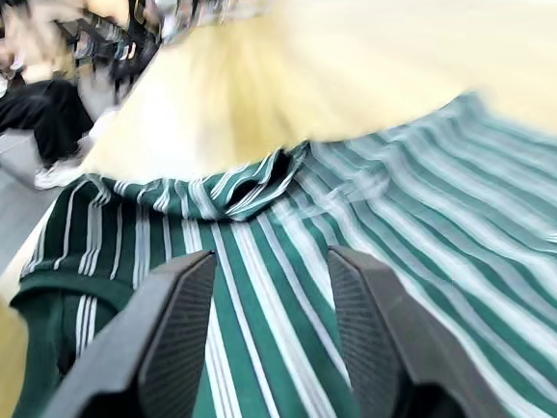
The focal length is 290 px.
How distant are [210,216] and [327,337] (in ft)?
0.409

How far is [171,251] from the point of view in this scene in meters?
0.209

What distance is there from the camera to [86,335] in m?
0.159

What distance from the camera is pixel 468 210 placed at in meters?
0.194

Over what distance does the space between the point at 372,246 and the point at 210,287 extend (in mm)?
123

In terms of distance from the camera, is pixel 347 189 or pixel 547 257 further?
pixel 347 189

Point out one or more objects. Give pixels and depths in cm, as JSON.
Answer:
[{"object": "shirt", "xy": [437, 233], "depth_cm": 18.5}]

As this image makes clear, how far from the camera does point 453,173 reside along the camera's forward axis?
22.5cm

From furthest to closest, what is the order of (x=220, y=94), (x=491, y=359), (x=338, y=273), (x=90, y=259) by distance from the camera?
(x=220, y=94) > (x=90, y=259) > (x=491, y=359) > (x=338, y=273)

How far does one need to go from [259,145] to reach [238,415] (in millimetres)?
253

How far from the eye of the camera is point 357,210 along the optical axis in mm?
211

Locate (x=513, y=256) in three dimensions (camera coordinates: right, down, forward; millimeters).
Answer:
(131, 27, 161)

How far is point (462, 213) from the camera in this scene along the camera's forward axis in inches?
7.64

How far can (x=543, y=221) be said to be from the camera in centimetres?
17.6

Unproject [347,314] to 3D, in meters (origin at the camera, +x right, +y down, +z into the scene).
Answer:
(0.019, 0.030, 0.081)

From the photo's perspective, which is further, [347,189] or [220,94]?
[220,94]

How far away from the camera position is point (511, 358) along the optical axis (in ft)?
0.418

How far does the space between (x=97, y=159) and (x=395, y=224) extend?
333 millimetres
